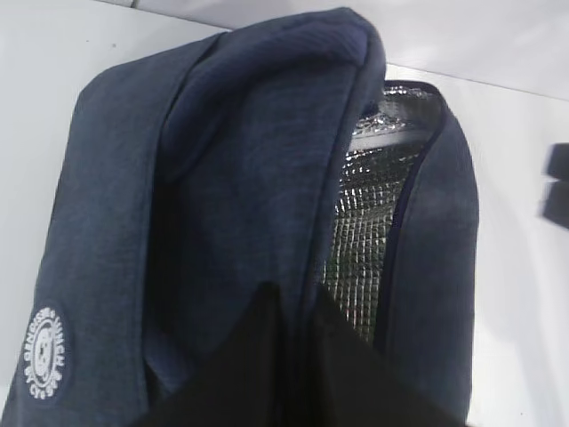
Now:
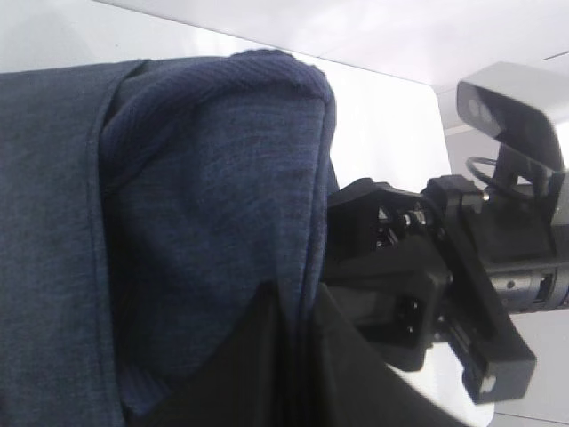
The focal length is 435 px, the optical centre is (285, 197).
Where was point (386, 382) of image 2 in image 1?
on the gripper
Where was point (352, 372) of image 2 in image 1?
on the gripper
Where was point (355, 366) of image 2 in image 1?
on the gripper
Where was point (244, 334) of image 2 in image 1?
on the gripper
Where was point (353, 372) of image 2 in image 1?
on the gripper
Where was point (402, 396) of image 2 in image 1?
on the gripper
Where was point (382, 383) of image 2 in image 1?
on the gripper
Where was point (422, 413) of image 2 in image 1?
on the gripper
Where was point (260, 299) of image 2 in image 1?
on the gripper
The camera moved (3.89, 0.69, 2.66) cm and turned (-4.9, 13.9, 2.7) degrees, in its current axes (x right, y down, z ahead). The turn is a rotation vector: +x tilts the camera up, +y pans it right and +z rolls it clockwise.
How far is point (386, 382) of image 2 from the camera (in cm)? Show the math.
Same point in image 1: it moves with the camera, so can't triangulate
Estimated depth ≈ 6.5 cm
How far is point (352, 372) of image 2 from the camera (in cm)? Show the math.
Same point in image 1: it moves with the camera, so can't triangulate
Estimated depth ≈ 6.8 cm
